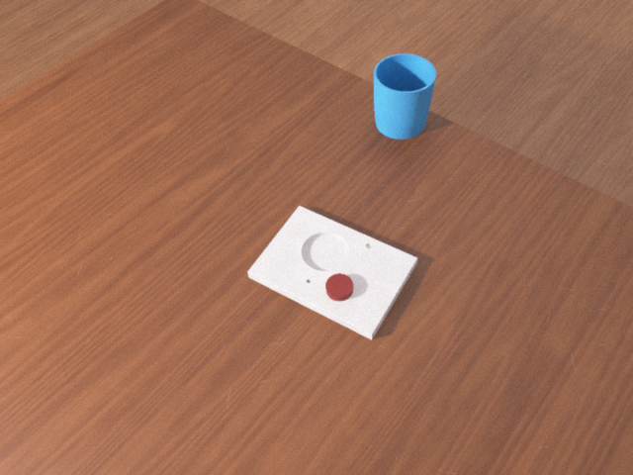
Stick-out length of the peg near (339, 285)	0.7 centimetres
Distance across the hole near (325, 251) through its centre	4.3 centimetres
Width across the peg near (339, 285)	2.4 centimetres
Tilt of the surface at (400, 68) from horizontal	88°
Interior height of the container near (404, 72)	6.3 centimetres
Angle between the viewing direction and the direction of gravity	36°
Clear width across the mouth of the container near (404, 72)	5.8 centimetres
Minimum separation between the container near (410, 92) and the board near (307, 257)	13.2 centimetres
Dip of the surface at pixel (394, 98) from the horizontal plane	89°
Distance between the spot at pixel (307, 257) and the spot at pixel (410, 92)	19.2 centimetres
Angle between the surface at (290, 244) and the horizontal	0°
